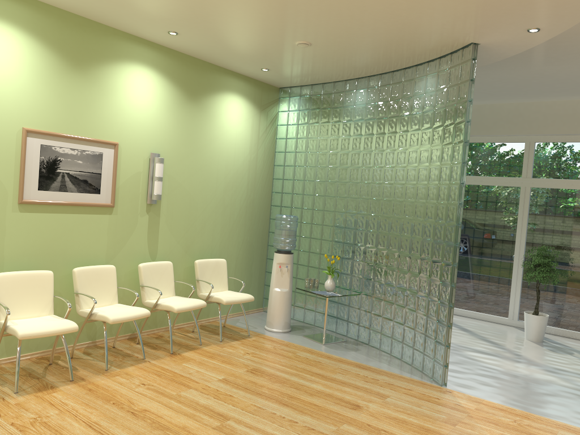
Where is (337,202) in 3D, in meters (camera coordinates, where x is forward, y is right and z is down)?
(6.71, 0.63, -0.20)

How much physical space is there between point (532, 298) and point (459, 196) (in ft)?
12.7

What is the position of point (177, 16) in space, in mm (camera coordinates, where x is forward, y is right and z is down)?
(4737, -1060, -1894)

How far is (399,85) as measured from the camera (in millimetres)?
5957

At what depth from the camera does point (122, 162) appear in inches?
214

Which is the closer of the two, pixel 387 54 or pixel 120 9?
pixel 120 9

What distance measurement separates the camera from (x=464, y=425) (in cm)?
408

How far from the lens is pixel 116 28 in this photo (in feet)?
17.2

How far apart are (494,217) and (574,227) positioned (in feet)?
3.76

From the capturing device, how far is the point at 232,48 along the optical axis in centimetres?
563

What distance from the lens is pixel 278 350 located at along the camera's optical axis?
18.6 feet

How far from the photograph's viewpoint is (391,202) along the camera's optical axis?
5.96 metres

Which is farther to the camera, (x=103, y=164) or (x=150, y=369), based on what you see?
(x=103, y=164)

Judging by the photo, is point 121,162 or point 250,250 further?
point 250,250

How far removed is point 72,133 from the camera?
4971 millimetres

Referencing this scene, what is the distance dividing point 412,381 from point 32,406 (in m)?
3.41

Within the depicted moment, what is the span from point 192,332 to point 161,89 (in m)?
2.92

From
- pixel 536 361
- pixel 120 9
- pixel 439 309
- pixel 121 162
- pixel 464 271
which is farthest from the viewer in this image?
pixel 464 271

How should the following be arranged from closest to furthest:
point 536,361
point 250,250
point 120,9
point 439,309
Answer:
point 120,9
point 439,309
point 536,361
point 250,250

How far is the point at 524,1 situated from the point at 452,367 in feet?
12.3

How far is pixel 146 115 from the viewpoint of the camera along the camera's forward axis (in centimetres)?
564

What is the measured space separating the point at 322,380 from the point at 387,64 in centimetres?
355

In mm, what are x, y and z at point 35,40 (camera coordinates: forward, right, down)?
(4610, -2337, -1625)
